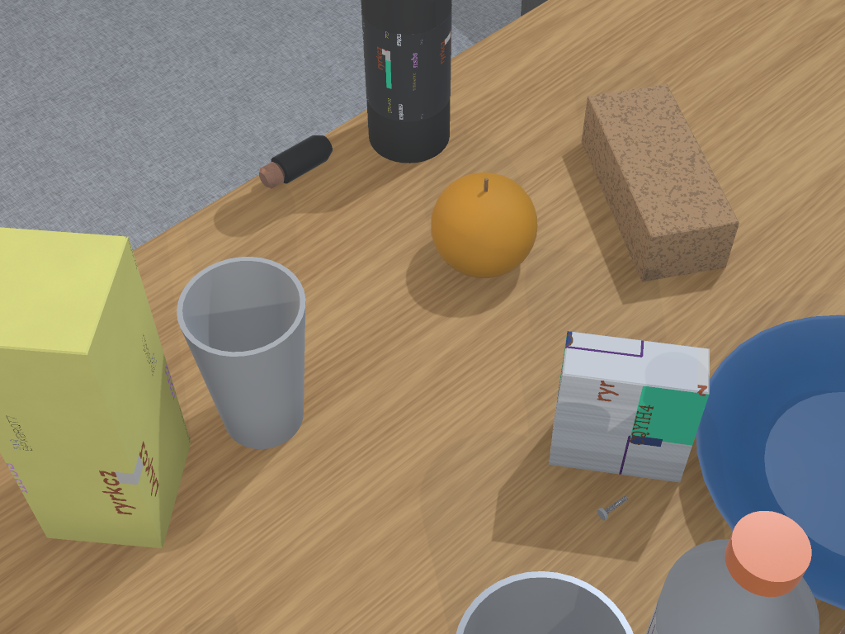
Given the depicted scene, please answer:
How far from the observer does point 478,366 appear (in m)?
0.728

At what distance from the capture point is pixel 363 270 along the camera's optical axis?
778 mm

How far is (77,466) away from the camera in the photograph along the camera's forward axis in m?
0.587

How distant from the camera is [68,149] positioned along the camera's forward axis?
205.5 cm

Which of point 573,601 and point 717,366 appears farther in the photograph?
point 717,366

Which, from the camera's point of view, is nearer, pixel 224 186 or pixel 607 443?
pixel 607 443

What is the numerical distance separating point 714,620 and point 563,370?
0.182 m

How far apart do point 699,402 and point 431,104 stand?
0.306m

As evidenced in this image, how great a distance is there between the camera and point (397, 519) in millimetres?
661

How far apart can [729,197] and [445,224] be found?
0.718 feet

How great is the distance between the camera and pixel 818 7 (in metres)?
0.951

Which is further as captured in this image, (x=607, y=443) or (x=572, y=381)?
(x=607, y=443)

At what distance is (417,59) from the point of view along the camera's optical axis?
2.517 ft

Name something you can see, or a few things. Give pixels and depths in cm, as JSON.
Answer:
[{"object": "box", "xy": [86, 390], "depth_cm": 53.0}, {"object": "bolt", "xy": [607, 510], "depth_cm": 65.8}]

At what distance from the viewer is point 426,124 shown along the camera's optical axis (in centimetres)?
81.5

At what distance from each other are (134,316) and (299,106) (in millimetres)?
1601

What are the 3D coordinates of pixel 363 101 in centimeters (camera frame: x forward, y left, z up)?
(212.9, 10.8, 39.4)

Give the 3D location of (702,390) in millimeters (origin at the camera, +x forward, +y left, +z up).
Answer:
(604, -146, -38)
